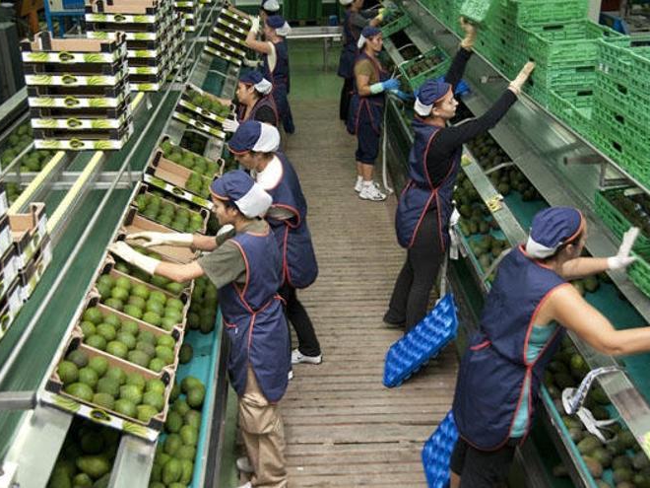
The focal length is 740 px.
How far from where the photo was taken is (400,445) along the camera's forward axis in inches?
186

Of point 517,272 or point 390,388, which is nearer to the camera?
point 517,272

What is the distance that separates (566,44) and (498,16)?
3.27 ft

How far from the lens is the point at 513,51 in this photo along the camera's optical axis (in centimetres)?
493

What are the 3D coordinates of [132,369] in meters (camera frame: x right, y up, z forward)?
(-0.88, -0.57, 3.38)

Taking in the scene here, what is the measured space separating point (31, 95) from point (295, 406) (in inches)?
103

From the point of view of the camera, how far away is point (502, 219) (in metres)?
4.94

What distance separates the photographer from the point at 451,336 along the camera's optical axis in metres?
4.93

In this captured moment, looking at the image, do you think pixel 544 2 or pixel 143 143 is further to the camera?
pixel 143 143

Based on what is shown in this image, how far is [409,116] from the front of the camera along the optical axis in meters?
8.60

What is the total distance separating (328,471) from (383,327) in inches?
67.3

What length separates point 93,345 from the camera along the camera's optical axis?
3315mm

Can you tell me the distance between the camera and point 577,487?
135 inches

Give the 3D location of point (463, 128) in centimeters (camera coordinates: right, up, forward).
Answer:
(91, 76, 487)

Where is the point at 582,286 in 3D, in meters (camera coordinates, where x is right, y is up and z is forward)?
(1.50, -0.25, 4.33)

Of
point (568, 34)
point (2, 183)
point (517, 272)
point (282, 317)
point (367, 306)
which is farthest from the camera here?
point (367, 306)

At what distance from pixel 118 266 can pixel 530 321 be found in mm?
2169

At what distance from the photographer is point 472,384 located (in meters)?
3.53

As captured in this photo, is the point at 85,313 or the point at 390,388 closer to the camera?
the point at 85,313

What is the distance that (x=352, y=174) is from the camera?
924 cm

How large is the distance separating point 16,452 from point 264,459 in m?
1.83

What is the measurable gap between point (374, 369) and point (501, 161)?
2.09 m

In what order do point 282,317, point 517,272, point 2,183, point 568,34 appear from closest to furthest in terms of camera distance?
1. point 2,183
2. point 517,272
3. point 282,317
4. point 568,34
